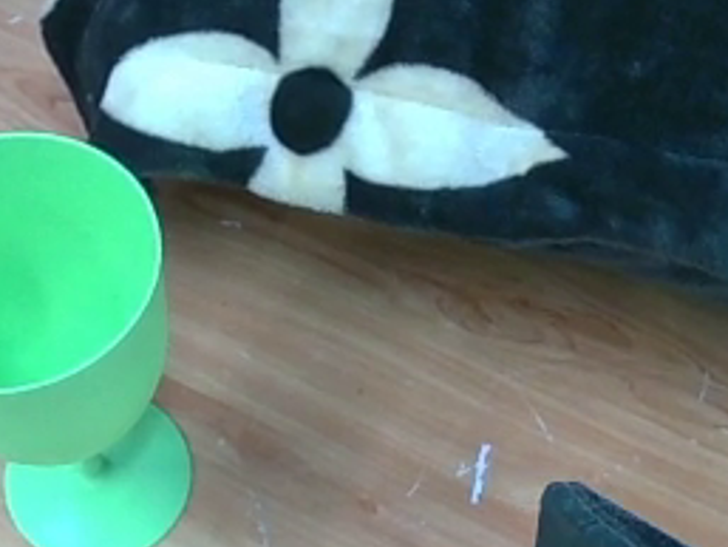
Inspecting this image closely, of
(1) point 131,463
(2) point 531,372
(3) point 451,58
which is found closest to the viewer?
(3) point 451,58

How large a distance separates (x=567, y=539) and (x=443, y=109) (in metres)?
0.241

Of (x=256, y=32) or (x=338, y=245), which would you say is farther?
(x=338, y=245)

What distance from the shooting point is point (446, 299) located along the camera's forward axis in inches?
19.07

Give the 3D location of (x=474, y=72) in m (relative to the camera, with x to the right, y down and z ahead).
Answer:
(0.034, -0.063, 0.359)

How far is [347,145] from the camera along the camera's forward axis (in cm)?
36.7

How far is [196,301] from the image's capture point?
475 millimetres

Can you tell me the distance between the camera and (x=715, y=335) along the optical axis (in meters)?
0.484

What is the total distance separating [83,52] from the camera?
1.395ft

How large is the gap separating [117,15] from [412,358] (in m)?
0.184

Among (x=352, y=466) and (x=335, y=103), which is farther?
(x=352, y=466)

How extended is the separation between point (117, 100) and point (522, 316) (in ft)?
0.659

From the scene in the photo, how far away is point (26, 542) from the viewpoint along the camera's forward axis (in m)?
0.414

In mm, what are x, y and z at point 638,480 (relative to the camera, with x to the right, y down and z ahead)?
(109, 83, 447)

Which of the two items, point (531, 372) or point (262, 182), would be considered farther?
point (531, 372)

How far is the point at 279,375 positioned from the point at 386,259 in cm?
7.4

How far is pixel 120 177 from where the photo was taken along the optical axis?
1.004 ft

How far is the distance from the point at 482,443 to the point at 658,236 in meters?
0.132

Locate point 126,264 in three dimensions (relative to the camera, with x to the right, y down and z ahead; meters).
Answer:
(-0.071, -0.002, 0.324)

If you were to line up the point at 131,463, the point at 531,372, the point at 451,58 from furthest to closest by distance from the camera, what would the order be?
the point at 531,372, the point at 131,463, the point at 451,58

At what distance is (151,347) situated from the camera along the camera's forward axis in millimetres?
303

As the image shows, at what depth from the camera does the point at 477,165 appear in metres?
0.361

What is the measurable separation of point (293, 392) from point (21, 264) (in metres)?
0.152
